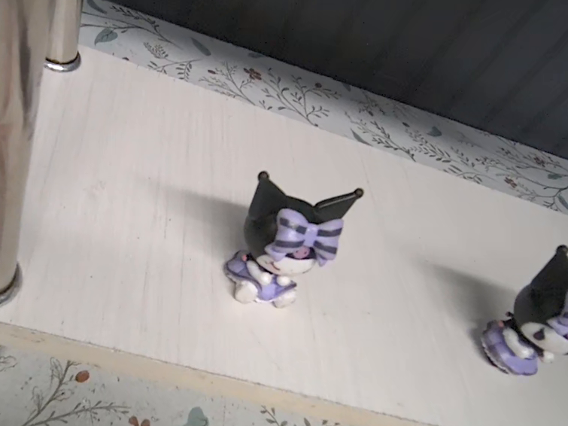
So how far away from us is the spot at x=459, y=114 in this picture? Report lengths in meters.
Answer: 0.713 m
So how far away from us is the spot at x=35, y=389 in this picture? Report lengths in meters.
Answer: 0.224 m
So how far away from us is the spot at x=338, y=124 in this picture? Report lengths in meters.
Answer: 0.540 m
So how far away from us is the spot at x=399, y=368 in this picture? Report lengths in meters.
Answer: 0.266 m
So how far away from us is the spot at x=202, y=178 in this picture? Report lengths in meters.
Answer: 0.286 m
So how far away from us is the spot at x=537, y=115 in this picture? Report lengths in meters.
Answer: 0.731 m
